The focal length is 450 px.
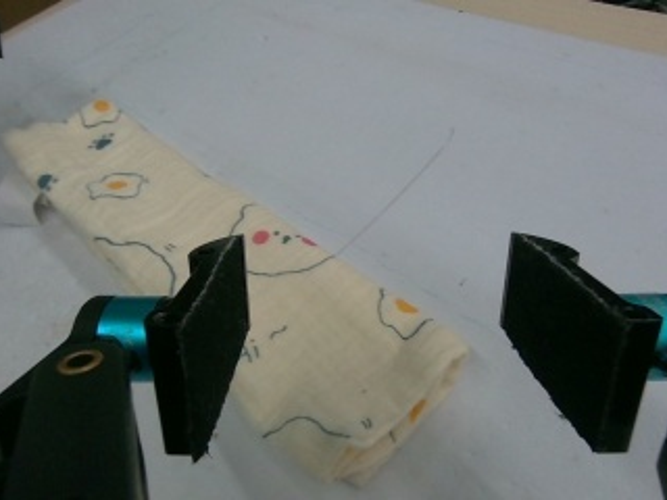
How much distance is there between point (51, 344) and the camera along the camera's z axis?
21.6 centimetres

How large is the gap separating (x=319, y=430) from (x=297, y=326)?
49 millimetres

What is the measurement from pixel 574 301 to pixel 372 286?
10.9cm

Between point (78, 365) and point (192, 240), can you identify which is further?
point (192, 240)

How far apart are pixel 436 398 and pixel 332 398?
42mm

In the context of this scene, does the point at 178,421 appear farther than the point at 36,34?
No

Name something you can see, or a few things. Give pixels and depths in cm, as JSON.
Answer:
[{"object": "cloth", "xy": [288, 296], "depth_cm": 18.6}]

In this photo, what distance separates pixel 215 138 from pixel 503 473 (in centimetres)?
23.8

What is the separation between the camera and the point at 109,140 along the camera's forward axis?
0.272 m

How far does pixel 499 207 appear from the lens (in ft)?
0.712

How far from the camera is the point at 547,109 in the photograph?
0.250 meters

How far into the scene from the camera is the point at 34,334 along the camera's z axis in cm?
22.2

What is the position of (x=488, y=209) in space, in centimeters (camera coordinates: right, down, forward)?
(7.4, -1.9, 21.8)

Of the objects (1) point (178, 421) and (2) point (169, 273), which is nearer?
(1) point (178, 421)

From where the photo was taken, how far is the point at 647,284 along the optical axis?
18.2cm

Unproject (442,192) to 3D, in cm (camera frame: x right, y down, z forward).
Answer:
(5.5, -2.9, 22.9)

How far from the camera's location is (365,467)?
0.499ft

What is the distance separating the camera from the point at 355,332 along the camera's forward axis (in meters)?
0.173
